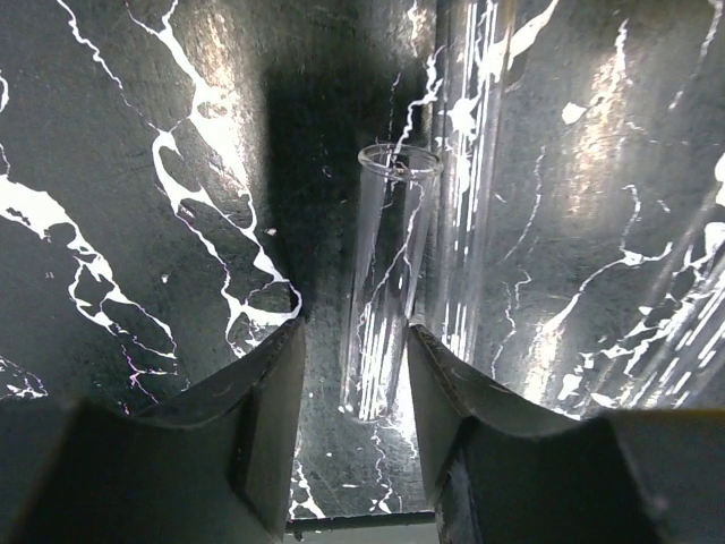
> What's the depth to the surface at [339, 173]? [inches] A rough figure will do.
Its depth is about 5 inches.
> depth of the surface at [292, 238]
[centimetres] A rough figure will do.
It's about 14 centimetres away.
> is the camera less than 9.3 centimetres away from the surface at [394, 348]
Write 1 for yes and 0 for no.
0
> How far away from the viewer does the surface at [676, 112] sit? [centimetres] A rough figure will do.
Close to 12 centimetres.
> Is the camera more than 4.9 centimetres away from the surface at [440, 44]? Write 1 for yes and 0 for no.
1
